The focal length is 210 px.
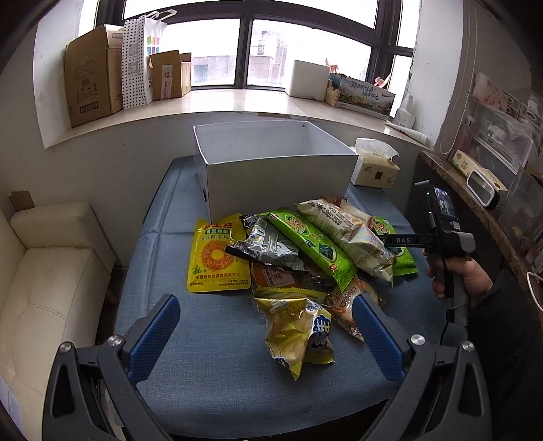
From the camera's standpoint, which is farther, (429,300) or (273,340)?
(429,300)

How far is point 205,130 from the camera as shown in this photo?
40.8 cm

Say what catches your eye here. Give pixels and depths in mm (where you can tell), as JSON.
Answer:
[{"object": "crumpled yellow packet", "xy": [295, 332], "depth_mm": 199}, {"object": "blue cloth-covered table", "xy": [169, 339]}, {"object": "cluttered shelf", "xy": [481, 176]}, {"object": "open white box", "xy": [271, 169], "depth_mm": 313}, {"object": "white sofa", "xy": [44, 271]}]

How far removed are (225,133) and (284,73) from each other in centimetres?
75.2

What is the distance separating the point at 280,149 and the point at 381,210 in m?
0.300

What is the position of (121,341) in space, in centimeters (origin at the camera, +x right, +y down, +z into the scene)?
(-6.1, 4.4, 6.3)

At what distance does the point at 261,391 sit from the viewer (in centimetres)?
18.6

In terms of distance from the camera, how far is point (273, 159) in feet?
0.987

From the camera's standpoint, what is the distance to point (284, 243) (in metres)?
0.271

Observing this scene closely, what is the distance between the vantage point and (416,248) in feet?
1.219

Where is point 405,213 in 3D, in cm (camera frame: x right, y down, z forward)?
(64.8, -10.3, 82.7)

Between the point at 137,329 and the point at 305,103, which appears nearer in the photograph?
the point at 137,329

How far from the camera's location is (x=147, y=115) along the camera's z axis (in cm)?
44.7

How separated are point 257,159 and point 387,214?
343mm

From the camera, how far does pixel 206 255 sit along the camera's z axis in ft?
0.953

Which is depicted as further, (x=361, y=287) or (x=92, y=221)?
(x=92, y=221)

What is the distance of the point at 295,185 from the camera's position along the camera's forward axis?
0.356 m

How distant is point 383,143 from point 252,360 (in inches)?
21.43
